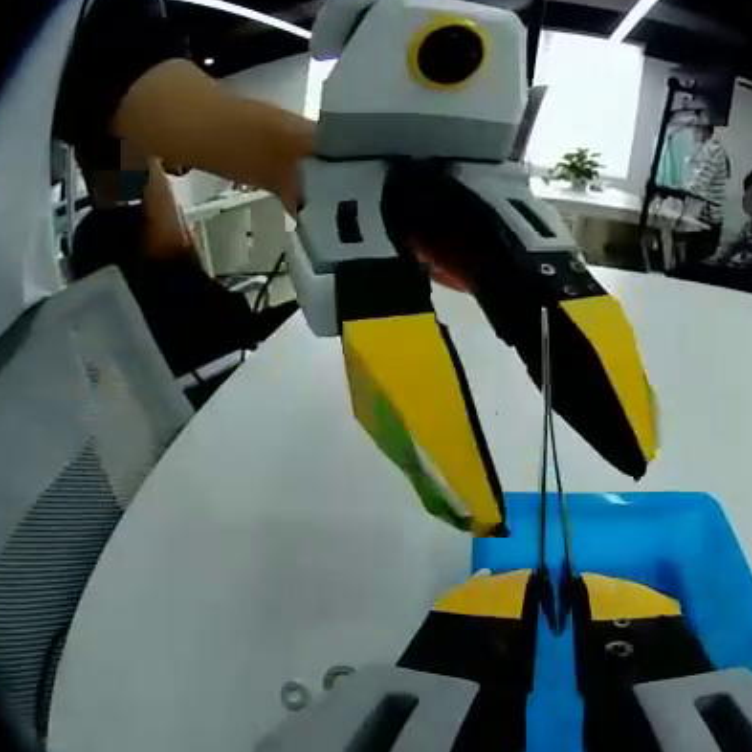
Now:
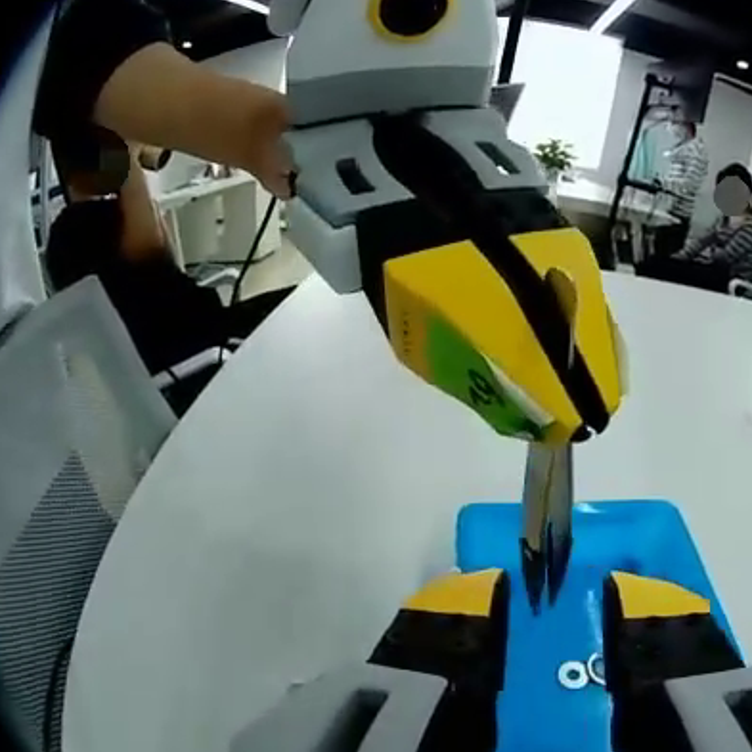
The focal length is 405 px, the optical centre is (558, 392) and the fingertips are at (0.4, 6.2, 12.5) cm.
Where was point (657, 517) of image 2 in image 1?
[696, 511]
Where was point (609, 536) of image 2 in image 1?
[644, 530]
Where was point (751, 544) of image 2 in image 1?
out of view
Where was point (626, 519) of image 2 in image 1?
[661, 512]
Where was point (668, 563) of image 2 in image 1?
[711, 559]
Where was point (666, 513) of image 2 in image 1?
[706, 507]
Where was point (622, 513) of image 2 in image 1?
[656, 505]
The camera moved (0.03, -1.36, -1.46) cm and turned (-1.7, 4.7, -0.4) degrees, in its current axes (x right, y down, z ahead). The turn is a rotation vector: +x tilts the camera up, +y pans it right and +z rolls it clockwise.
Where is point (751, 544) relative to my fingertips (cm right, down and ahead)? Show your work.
Same point in image 1: out of view, so can't triangulate
Depth ≈ 26.4 cm
Right of the camera ≈ 14.4 cm
Down from the camera ≈ 11.4 cm
Offset = (right, down, depth) − fingertips = (14.4, 11.4, 26.4) − (0.4, 6.2, 12.5) = (14.0, 5.2, 13.9) cm
If I closed now, would that point be between the fingertips? no
